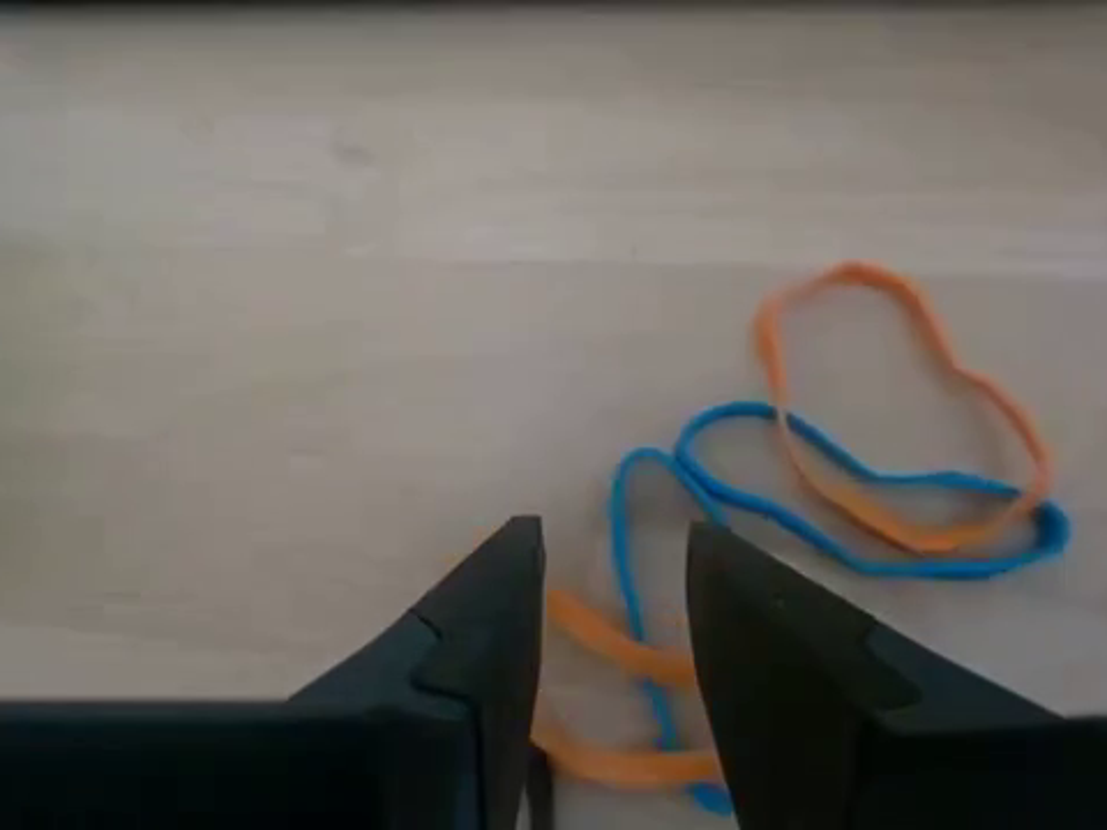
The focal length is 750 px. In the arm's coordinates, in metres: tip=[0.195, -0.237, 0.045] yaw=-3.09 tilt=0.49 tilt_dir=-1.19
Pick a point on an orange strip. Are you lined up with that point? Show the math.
Orange strip: pixel (923, 540)
Where the gripper would land: (643, 530)
Offset right in the image: about 0.057 m
Offset up in the image: about -0.002 m
Image right, in the arm's axes = (cos(yaw), sin(yaw)) = (cos(-3.09), sin(-3.09)) = (-0.999, -0.052)
Image up, in the arm's axes = (-sin(yaw), cos(yaw)) = (0.052, -0.999)
Move = offset right * image right + offset up * image up = 0.057 * (-0.999, -0.052) + (-0.002) * (0.052, -0.999) = (-0.057, -0.001) m
Target = tip + move = (0.195, -0.237) + (-0.057, -0.001) = (0.138, -0.238) m
Distance to move = sqrt((-0.057)^2 + (-0.001)^2) = 0.057 m
Lined up (within 0.02 m)? 0.057 >= 0.02, so no
